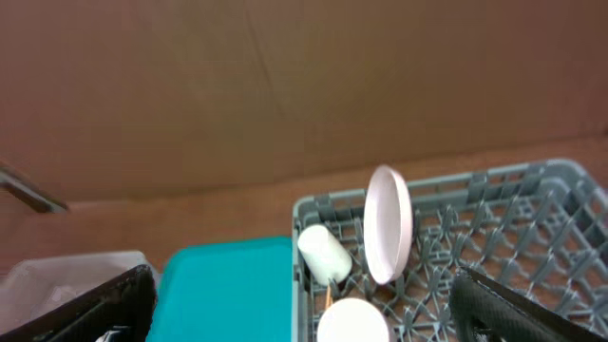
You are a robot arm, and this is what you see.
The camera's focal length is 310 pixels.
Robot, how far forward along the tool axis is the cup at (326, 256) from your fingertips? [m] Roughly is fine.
Depth-wise, along the approach, the cup at (326, 256) lies in front of the fingers by 0.33 m.
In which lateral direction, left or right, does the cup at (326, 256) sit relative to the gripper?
The side of the gripper that the cup at (326, 256) is on is the right.
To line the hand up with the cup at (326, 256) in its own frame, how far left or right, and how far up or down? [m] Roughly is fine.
To center the cup at (326, 256) on the tool axis, the gripper moves 0.04 m to the right and 0.26 m down.
